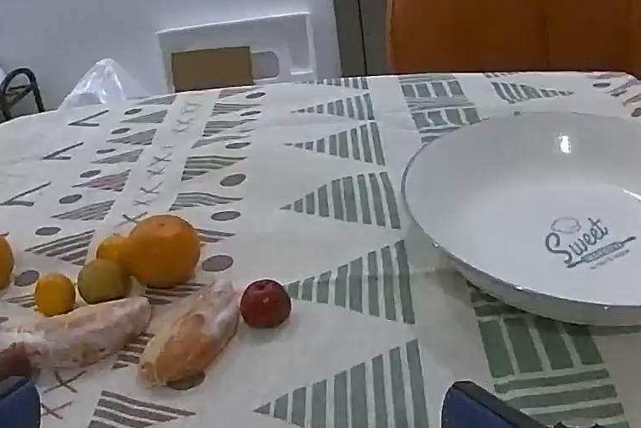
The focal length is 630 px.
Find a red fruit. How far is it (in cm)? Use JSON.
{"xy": [266, 303], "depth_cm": 31.1}
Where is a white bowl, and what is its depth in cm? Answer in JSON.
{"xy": [583, 217], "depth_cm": 33.8}
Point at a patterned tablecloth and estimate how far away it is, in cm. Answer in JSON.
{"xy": [304, 183], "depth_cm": 42.6}
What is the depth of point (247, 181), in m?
0.445
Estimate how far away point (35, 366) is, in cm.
31.0
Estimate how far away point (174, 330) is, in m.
0.299
